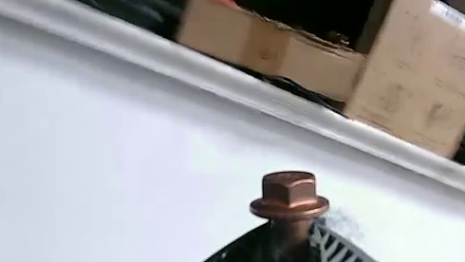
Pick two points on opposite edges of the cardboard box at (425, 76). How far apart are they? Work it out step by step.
True span ~ 17.3 cm
Edges: (398, 137), (455, 10)
Span in pixels = sqrt((455 - 398)**2 + (137 - 10)**2) = 139 px
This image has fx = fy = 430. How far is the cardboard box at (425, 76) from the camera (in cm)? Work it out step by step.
Depth = focal length * true span / span in pixels = 430 * 17.3 / 139 = 53.5 cm
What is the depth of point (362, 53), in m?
0.54
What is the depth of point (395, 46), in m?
0.53
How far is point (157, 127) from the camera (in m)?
0.43
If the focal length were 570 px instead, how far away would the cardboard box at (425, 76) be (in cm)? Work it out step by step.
Depth = focal length * true span / span in pixels = 570 * 17.3 / 139 = 70.9 cm
